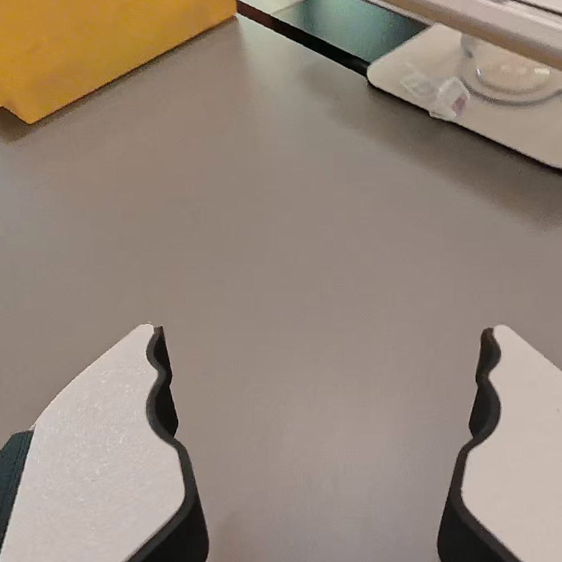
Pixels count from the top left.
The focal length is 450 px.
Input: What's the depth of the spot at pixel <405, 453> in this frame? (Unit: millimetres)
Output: About 217 millimetres.
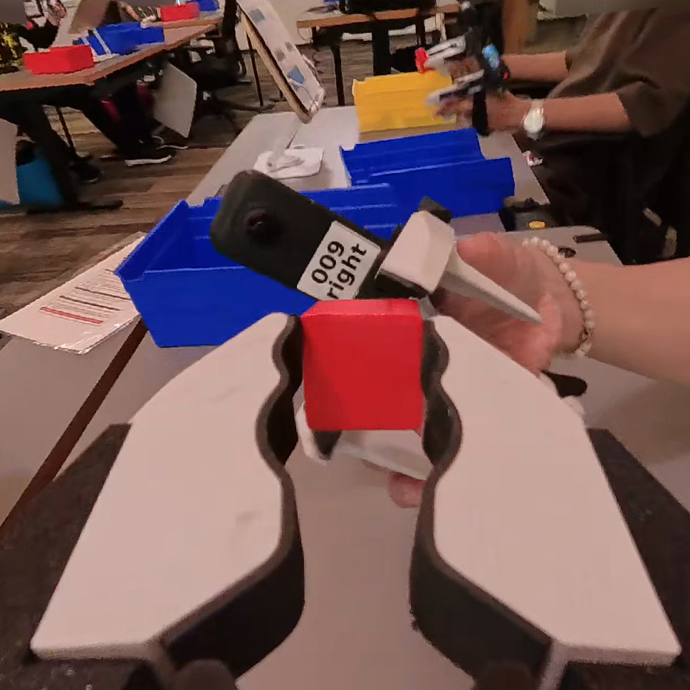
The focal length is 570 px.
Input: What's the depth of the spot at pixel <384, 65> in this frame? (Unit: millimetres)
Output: About 3184 millimetres.
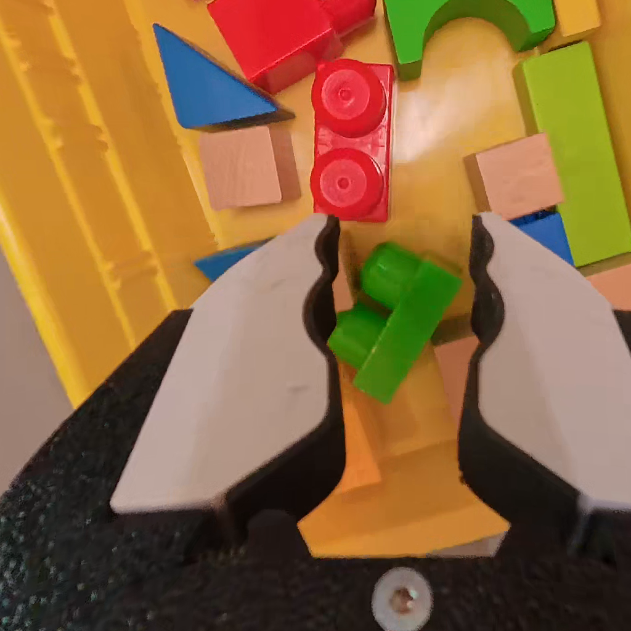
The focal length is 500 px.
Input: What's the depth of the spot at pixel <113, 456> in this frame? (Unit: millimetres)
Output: About 75 millimetres.
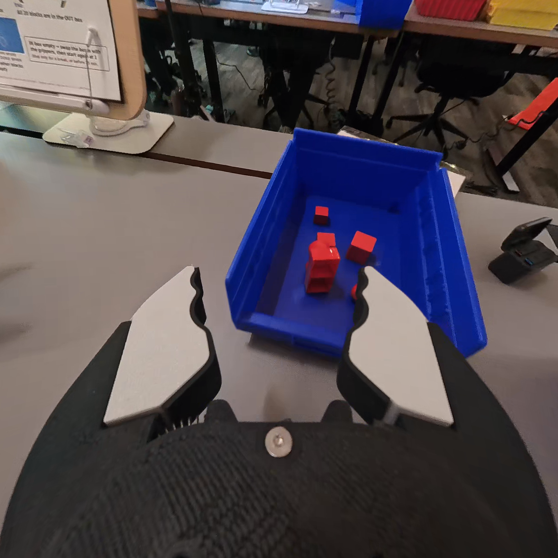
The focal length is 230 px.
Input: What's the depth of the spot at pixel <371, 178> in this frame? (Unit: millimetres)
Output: About 373 millimetres.
